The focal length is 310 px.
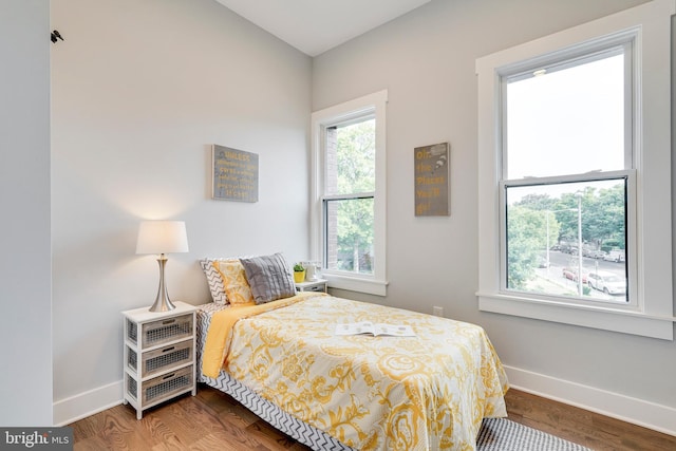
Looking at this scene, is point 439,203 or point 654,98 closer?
point 654,98

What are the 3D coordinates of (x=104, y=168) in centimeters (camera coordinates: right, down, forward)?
(-160, -39, 210)

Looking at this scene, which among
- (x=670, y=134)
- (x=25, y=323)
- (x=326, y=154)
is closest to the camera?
(x=25, y=323)

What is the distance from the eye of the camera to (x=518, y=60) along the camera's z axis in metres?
2.29

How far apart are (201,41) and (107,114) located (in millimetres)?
1051

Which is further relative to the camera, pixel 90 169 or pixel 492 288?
pixel 492 288

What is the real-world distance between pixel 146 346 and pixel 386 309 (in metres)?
1.65

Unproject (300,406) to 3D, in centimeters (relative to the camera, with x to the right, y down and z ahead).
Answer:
(-20, 95, 161)

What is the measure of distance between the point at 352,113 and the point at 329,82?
20.9 inches

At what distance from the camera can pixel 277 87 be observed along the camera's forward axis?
10.7 ft

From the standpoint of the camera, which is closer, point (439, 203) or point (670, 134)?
point (670, 134)

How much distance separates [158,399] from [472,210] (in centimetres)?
268

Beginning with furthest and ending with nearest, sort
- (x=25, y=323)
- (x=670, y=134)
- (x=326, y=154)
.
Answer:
1. (x=326, y=154)
2. (x=670, y=134)
3. (x=25, y=323)

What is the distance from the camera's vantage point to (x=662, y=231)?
5.99 ft

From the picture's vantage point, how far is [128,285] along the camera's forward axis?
222 cm

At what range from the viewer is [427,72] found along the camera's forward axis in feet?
9.05

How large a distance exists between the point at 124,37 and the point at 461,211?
9.41 ft

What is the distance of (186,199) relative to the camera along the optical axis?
8.31ft

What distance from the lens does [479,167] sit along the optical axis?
247cm

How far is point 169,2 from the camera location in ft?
8.04

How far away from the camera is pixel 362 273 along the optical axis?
329 centimetres

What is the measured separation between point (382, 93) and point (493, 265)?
1903mm

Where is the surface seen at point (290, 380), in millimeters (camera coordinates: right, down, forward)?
(-257, 850, 1680)
